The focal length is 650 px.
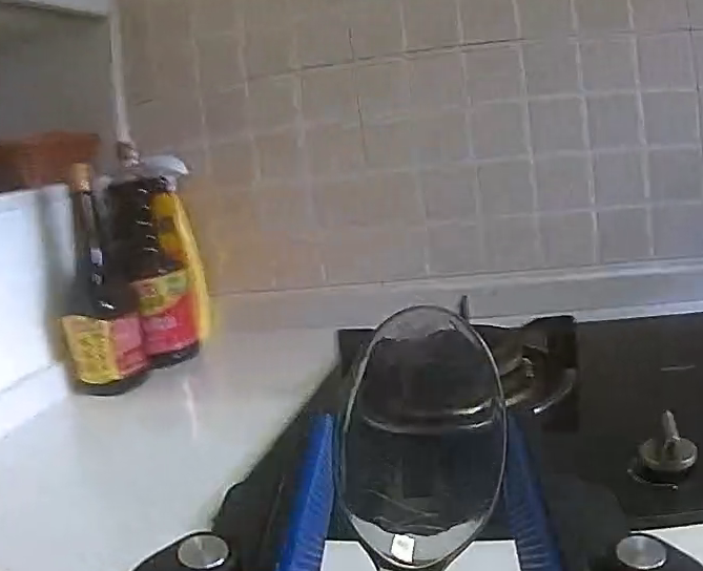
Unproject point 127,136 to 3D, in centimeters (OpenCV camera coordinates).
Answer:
(-34.3, -22.2, 92.7)

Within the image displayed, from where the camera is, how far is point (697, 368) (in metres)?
0.541

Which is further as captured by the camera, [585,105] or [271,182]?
[271,182]

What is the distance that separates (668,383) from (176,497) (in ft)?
1.413

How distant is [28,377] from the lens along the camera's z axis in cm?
69.6

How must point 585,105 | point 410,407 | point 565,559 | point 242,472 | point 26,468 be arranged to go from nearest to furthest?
point 565,559 < point 410,407 < point 242,472 < point 26,468 < point 585,105

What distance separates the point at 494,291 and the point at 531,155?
0.182 metres

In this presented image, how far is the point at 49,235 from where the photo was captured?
2.482 ft

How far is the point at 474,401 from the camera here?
131mm

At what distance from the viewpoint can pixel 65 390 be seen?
73.9cm

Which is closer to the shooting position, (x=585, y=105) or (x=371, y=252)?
(x=585, y=105)

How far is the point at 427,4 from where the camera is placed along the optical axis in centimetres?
77.9

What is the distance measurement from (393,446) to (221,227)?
82.6 centimetres

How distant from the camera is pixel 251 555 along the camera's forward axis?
0.084 meters

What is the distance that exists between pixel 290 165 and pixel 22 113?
0.480 meters

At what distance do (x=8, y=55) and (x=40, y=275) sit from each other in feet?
1.503

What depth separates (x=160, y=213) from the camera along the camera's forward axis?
814 millimetres

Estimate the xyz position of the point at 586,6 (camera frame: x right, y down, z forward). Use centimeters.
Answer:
(29.1, -35.5, 72.8)

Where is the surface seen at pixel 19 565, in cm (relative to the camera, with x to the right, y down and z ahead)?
(-24.2, 19.8, 38.9)

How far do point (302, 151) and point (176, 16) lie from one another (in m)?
0.286

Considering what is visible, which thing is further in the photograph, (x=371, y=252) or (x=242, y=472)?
(x=371, y=252)

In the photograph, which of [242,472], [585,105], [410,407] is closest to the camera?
[410,407]

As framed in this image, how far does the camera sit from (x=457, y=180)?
82.4cm
